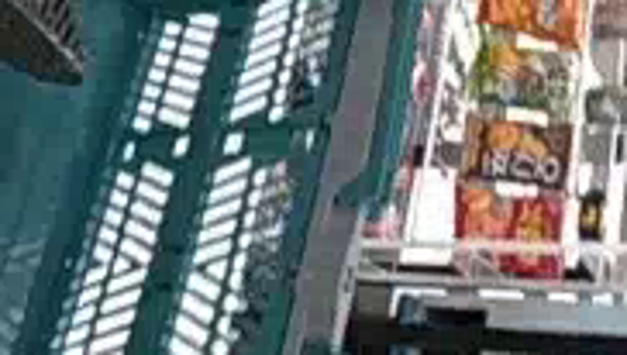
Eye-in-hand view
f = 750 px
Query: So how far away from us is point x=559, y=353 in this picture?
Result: 1.27 m
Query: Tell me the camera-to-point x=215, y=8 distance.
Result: 0.55 m
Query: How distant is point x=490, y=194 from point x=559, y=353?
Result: 0.35 m
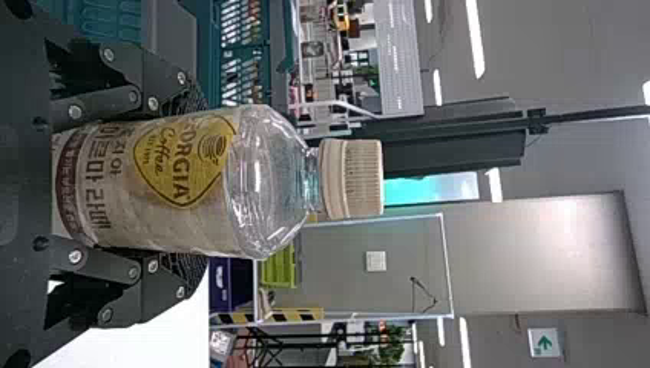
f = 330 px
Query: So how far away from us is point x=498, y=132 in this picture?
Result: 1.48 m
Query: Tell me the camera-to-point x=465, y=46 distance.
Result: 4.92 m
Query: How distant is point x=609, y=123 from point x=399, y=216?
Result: 1.50 m
